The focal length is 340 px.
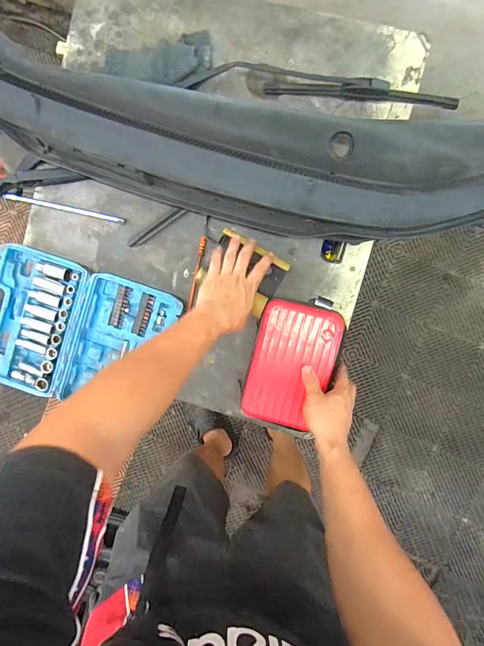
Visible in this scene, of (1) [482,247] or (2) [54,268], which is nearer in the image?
(2) [54,268]

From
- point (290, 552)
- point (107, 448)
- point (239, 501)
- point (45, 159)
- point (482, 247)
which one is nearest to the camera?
point (107, 448)

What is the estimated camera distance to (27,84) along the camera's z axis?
67.2 cm

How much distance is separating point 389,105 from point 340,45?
0.145m

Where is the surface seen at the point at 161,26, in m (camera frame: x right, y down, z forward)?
(-0.153, -0.567, 0.655)

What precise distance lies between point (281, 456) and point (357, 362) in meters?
0.521

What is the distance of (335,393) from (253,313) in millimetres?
208

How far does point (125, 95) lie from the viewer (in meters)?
0.625

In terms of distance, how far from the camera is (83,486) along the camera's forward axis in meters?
0.266

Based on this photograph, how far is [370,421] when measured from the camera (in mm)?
1285

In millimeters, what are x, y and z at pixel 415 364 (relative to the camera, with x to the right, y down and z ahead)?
(633, 151, 1247)

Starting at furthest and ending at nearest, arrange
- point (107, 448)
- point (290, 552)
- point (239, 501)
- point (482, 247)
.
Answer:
point (239, 501) → point (482, 247) → point (290, 552) → point (107, 448)

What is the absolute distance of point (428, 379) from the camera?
49.24 inches

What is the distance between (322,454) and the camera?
0.496 m

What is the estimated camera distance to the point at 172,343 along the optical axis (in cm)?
42.1

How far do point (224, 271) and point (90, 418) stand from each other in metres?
0.328

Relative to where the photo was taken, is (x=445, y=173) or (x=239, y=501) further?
(x=239, y=501)

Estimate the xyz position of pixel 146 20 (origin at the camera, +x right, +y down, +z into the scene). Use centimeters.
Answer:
(-18.3, -58.2, 65.8)

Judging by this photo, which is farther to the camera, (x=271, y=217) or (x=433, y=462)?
(x=433, y=462)

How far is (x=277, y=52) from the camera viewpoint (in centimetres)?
64.3

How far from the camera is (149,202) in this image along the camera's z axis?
27.20 inches

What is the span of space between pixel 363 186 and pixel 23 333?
2.300 feet

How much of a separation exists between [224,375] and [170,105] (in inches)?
20.02
